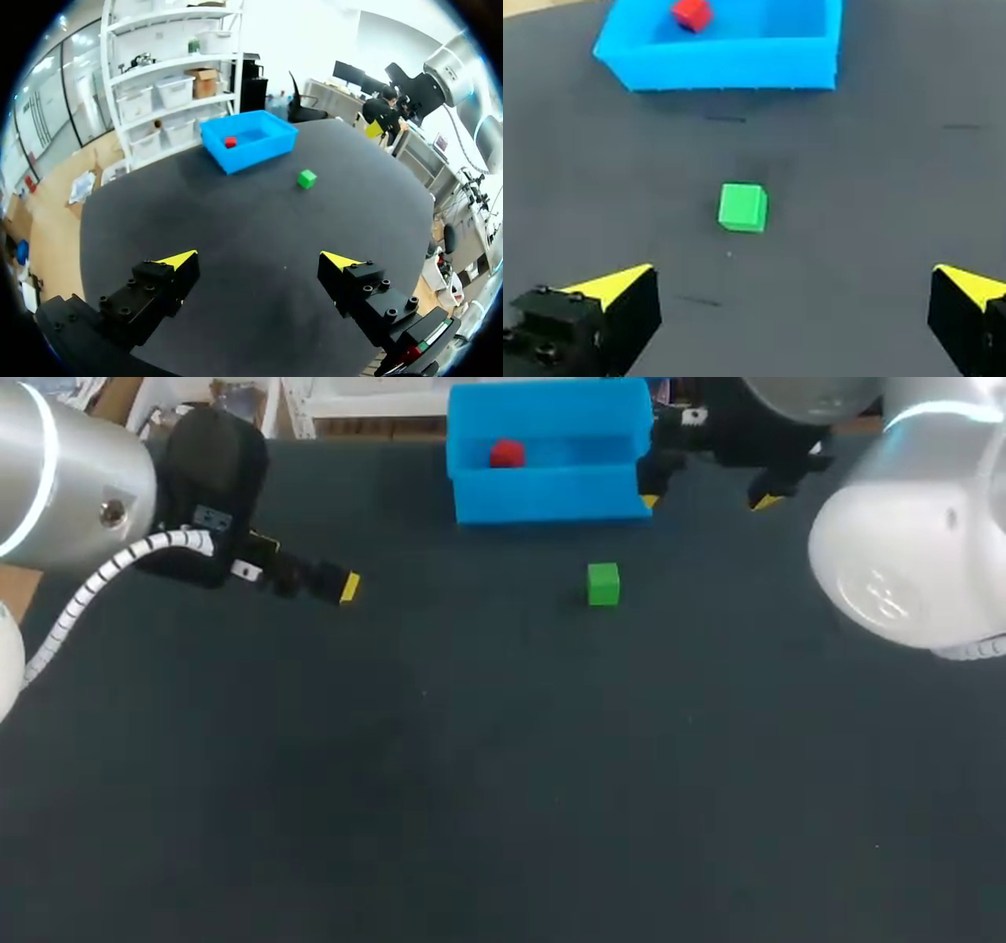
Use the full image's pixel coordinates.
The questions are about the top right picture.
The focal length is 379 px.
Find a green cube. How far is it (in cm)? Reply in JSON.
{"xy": [741, 208], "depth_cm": 26.9}
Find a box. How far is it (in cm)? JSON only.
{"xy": [714, 61], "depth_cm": 30.9}
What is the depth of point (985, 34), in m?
0.355
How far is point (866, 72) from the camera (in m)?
0.345
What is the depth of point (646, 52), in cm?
29.6
